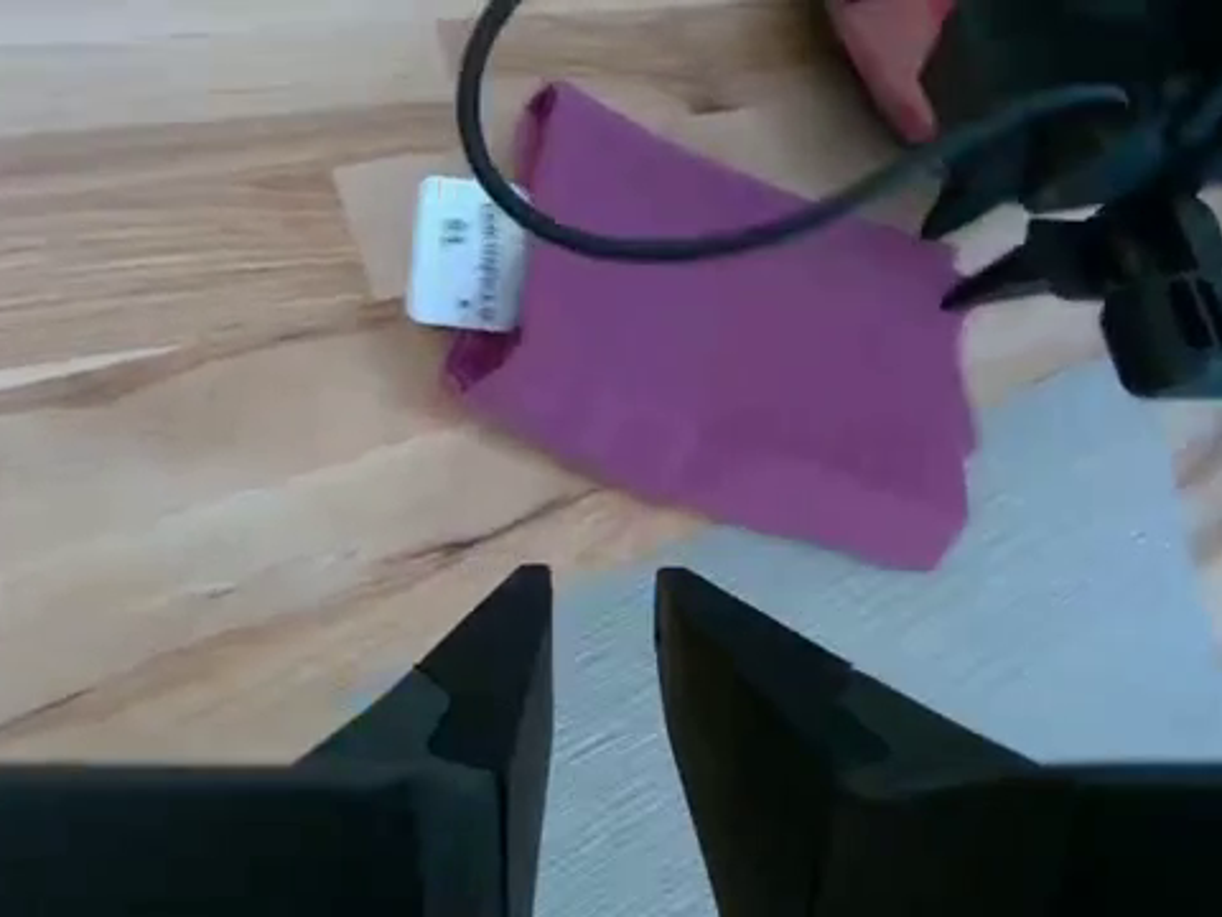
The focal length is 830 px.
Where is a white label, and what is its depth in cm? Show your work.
Pixel: (469, 238)
Edges: (461, 326), (475, 181)
Apparent size = √((475 - 461)² + (326 - 181)²) = 146 px
Actual size ≈ 5.0 cm
Depth = focal length × actual size / apparent size = 830 × 5.0 / 146 = 28.4 cm
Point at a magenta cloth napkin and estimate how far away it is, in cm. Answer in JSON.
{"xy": [742, 383], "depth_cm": 32.4}
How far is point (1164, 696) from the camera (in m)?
0.45
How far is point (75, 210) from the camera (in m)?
0.22
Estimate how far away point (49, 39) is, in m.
0.22
